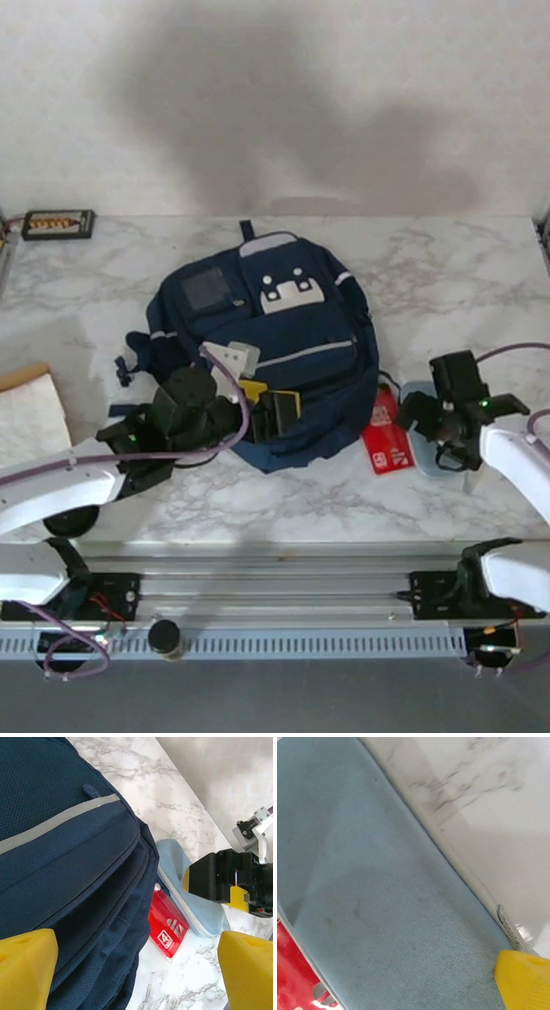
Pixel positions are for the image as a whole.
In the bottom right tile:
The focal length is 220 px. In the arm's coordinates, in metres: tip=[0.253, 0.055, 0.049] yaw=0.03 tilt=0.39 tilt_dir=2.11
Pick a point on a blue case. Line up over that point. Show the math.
Blue case: pixel (373, 879)
Spot straight below the gripper: (387, 957)
Offset right in the picture ~ -0.006 m
Offset up in the picture ~ 0.034 m
Picture right, in the arm's axes = (cos(yaw), sin(yaw)) = (cos(0.03), sin(0.03)) = (1.000, 0.030)
Picture up, in the arm's axes = (-sin(yaw), cos(yaw)) = (-0.030, 1.000)
Move = offset right * picture right + offset up * picture up = -0.006 * (1.000, 0.030) + 0.034 * (-0.030, 1.000) = (-0.007, 0.034) m
Goal = tip + move = (0.253, 0.055) + (-0.007, 0.034) = (0.246, 0.089) m
Distance to move = sqrt((-0.007)**2 + 0.034**2) = 0.035 m
Lined up already (within 0.02 m)? 0.035 >= 0.02, so no
